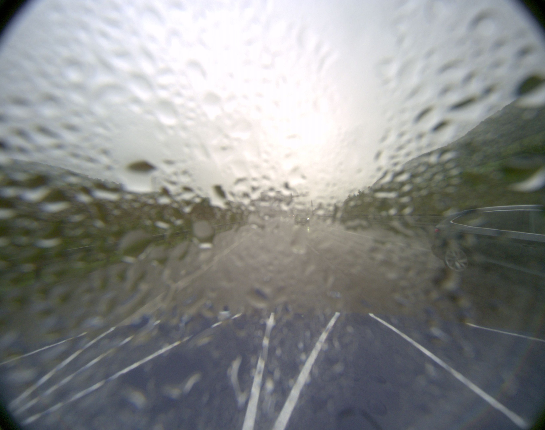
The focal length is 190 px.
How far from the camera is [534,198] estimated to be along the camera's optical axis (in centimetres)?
2505

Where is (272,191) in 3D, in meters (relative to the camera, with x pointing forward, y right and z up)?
(67.93, -0.25, 9.08)

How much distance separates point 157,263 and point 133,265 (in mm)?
767

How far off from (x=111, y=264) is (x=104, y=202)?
12.4m

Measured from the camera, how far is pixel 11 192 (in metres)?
10.8

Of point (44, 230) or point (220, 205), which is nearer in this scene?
point (44, 230)

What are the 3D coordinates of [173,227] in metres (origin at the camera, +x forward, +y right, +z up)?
(18.73, -9.79, -0.97)

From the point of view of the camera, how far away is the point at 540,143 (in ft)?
103

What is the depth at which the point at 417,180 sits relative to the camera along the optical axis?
218 feet

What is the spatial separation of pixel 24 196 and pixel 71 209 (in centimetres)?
199

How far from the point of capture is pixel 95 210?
45.5 ft

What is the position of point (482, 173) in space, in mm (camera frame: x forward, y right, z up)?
(39767, 43432, 9050)

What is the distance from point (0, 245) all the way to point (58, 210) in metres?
5.34

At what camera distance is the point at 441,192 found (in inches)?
1825

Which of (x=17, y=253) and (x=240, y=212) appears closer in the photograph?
(x=17, y=253)

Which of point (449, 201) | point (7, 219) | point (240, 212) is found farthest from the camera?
point (240, 212)

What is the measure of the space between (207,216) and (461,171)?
6120 cm

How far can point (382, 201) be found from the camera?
2812 inches

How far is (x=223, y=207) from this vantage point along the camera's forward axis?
5264 centimetres

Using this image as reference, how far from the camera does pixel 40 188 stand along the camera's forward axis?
12811 millimetres

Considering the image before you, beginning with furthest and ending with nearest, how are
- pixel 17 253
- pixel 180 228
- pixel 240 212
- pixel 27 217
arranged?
pixel 240 212 > pixel 180 228 > pixel 27 217 > pixel 17 253

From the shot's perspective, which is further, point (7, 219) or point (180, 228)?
point (180, 228)

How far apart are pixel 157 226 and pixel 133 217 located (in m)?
1.92
